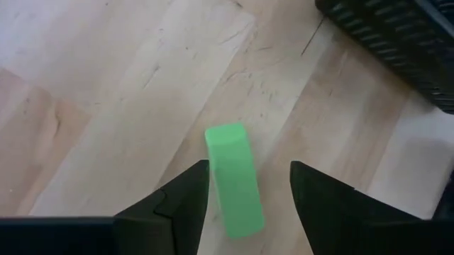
Is the gripper currently to the right of the dark basket @ 402,28, so that it must move left?

No

Estimate how much forward motion is left before the fingertips draw level with the bright-green block. I need it in cm. Digits only.

1.2

Forward gap along the approach axis between gripper tips and the dark basket @ 402,28 (cm)? Digits only.

2.9

